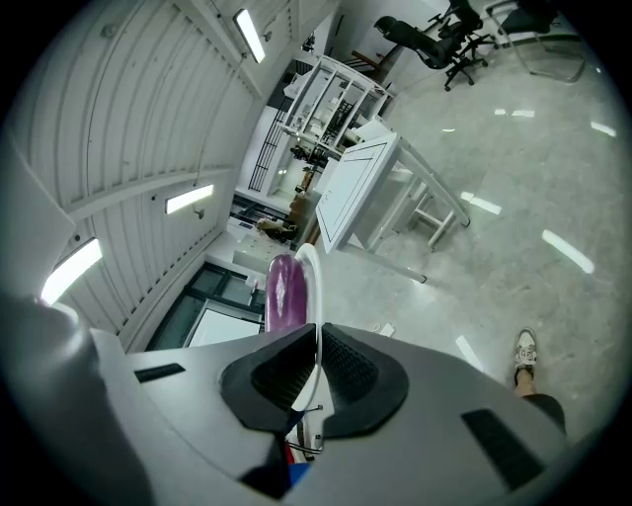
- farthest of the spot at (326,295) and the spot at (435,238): spot at (326,295)
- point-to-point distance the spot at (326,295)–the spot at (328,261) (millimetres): 136
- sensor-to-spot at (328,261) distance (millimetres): 534
